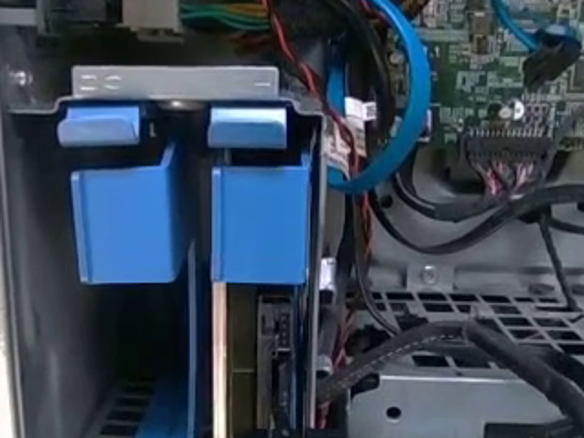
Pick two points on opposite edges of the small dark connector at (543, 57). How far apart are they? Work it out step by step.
True span ≈ 2.2 cm
Edges: (524, 73), (573, 33)
Apparent span = √((573 - 524)² + (73 - 33)²) = 63 px
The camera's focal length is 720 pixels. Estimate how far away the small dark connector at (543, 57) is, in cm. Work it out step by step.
Depth = focal length × true span / apparent span = 720 × 2.2 / 63 = 25.1 cm
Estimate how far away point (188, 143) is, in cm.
16.9
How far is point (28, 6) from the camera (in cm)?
16.2
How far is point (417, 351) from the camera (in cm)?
23.6
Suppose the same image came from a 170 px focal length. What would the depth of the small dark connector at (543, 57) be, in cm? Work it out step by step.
Depth = focal length × true span / apparent span = 170 × 2.2 / 63 = 5.9 cm
